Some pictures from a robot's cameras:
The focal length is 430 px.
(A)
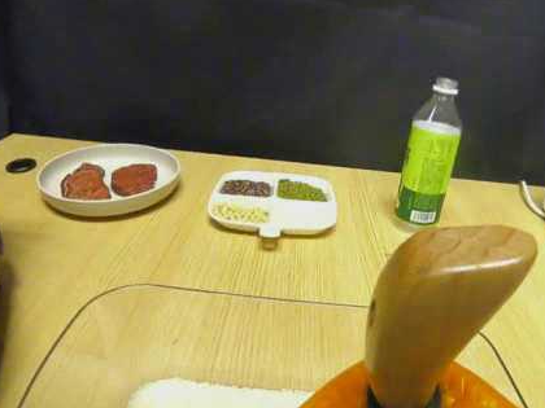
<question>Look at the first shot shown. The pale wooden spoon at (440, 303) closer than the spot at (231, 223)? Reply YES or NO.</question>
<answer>YES</answer>
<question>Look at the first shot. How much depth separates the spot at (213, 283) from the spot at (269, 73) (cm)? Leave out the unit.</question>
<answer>28.5</answer>
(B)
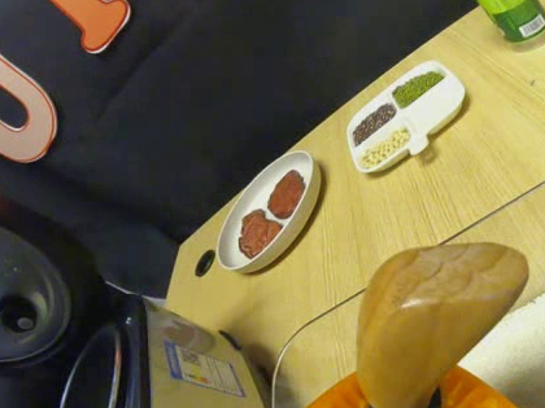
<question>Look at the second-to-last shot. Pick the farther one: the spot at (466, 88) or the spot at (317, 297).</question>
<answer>spot at (466, 88)</answer>
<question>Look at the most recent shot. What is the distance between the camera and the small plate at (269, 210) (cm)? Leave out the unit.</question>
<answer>59.3</answer>
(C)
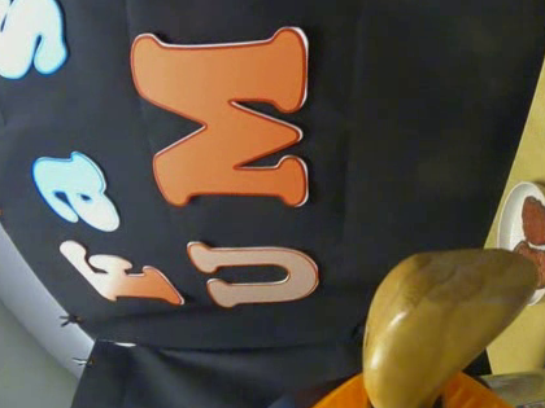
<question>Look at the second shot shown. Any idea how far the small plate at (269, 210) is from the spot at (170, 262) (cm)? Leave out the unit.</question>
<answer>52.5</answer>
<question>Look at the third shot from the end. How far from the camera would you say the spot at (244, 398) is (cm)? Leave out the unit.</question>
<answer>24.3</answer>
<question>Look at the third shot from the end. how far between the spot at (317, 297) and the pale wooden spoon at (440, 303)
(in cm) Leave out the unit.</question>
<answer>30.7</answer>
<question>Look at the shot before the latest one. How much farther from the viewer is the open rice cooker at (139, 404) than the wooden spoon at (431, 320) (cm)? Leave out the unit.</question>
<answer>13.5</answer>
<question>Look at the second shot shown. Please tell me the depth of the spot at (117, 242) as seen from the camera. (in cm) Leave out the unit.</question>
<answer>99.4</answer>
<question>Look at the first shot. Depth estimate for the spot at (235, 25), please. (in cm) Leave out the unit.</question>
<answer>64.6</answer>
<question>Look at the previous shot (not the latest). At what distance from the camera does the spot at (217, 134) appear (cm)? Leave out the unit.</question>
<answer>76.2</answer>
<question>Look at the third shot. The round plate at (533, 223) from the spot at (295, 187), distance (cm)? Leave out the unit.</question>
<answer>43.5</answer>
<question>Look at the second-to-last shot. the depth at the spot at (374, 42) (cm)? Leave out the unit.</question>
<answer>61.6</answer>
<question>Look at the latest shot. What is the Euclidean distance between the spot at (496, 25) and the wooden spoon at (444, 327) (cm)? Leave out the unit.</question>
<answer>60.8</answer>
